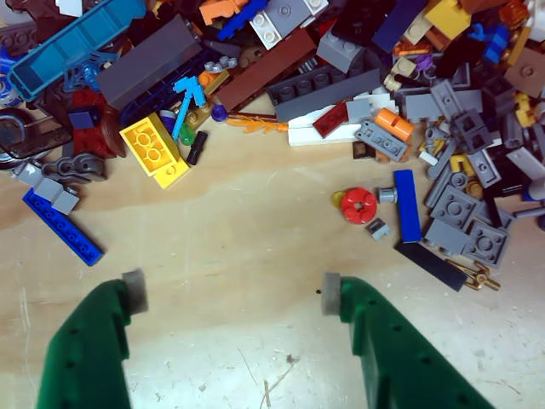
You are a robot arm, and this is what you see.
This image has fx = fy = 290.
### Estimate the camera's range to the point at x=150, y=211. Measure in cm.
17.0 cm

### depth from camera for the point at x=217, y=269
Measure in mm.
164 mm

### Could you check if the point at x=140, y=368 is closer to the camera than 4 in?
no

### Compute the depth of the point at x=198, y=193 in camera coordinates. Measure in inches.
6.6 in

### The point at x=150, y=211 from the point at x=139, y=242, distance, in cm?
1.8 cm

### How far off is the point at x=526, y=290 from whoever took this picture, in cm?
14.5 cm

